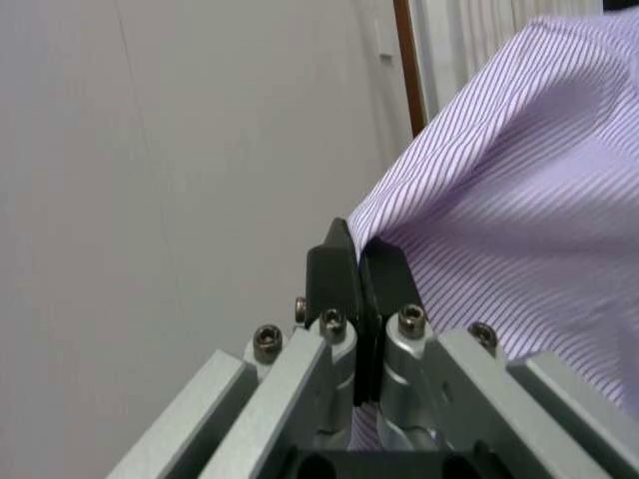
(1) How far away does the point at (314, 141) sit from the point where this was shot?
Solution: I'd say 79.3 cm.
(2) What's the depth to the point at (69, 319)?
Solution: I'd estimate 42.8 cm.
(3) How far is the point at (244, 45) from me, looking through this camera?
Solution: It's 65.7 cm away.
(4) How far is the point at (299, 71) from where the picture was taken?
Solution: Around 76.9 cm.
(5) What distance separates the point at (274, 88) from the camera?
Solution: 71.0 cm or so.
(6) distance from camera to the point at (147, 62)?
Solution: It's roughly 51.7 cm from the lens.
